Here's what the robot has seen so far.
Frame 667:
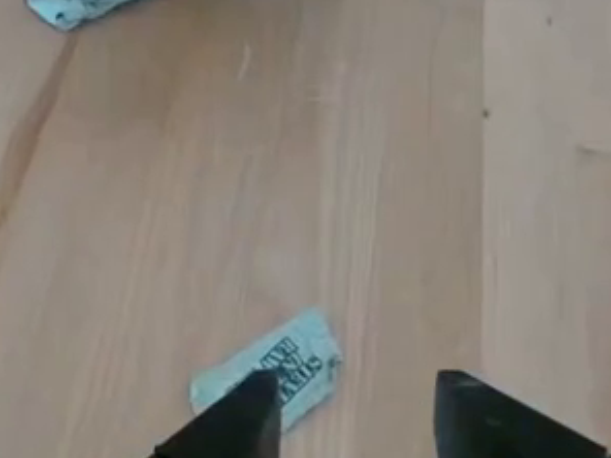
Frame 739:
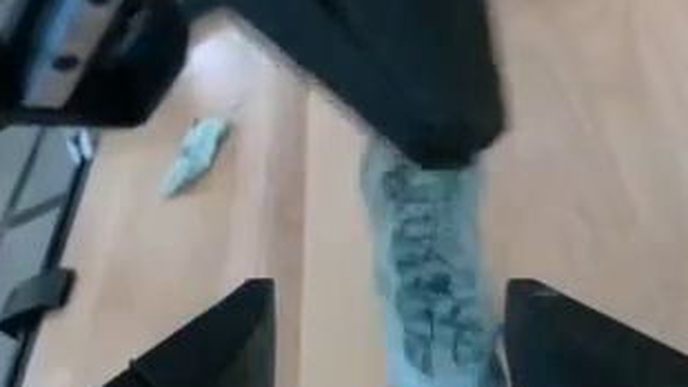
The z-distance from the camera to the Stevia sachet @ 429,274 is 10.3cm.
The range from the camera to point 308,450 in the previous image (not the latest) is 22.2cm.
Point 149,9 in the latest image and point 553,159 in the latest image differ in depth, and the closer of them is point 149,9 in the latest image.
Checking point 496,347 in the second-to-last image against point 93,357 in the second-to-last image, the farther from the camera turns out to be point 496,347 in the second-to-last image.
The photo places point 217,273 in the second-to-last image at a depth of 24.9cm.
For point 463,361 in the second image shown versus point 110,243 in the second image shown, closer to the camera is point 463,361 in the second image shown.
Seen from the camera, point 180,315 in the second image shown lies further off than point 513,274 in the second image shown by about 8.3cm.
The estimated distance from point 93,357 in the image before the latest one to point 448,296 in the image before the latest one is 13.6cm.
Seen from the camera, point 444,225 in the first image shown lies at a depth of 28.2cm.
